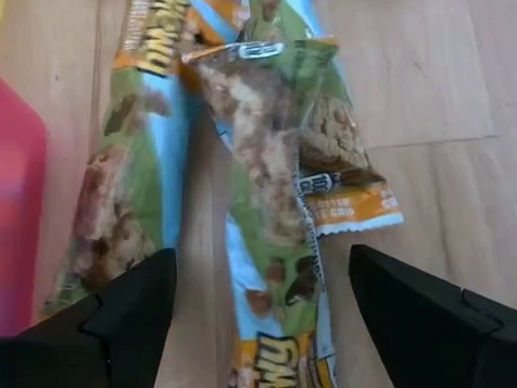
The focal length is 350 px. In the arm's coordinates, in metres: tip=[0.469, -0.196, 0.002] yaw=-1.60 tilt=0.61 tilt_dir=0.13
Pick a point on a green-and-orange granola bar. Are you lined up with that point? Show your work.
Green-and-orange granola bar: pixel (274, 232)
Going straight down, the gripper lands at: (260, 257)
Error right in the picture ≈ 0.005 m
Error up in the picture ≈ 0.006 m
Picture right, in the arm's axes = (cos(yaw), sin(yaw)) = (cos(-1.60), sin(-1.60)) = (-0.029, -1.000)
Picture up, in the arm's axes = (-sin(yaw), cos(yaw)) = (1.000, -0.029)
Move = error right × picture right + error up × picture up = 0.005 × (-0.029, -1.000) + 0.006 × (1.000, -0.029) = (0.006, -0.005) m
Target = tip + move = (0.469, -0.196) + (0.006, -0.005) = (0.475, -0.201) m
Distance to move = √(0.006² + (-0.005)²) = 0.008 m
Lined up (within 0.02 m)? 0.008 < 0.02, so yes
